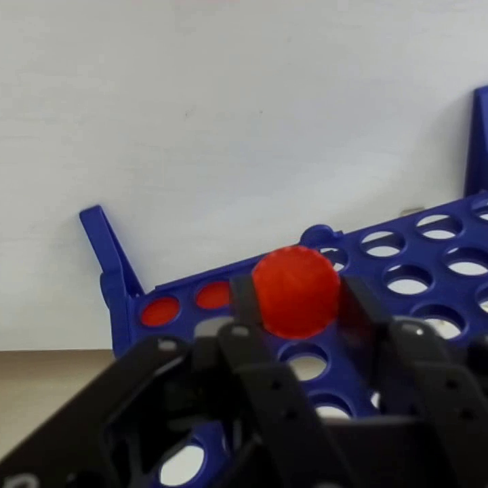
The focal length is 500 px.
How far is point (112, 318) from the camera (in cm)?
28.6
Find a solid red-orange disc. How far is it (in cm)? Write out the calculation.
Location: (296, 280)
Opposite edges: (288, 247), (309, 336)
Span in the image = sqrt((309 - 288)^2 + (336 - 247)^2) = 91 px
True span: about 3.0 cm
Distance = focal length * true span / span in the image = 500 * 3.0 / 91 = 16.5 cm
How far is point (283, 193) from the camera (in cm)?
33.9
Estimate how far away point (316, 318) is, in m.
0.165
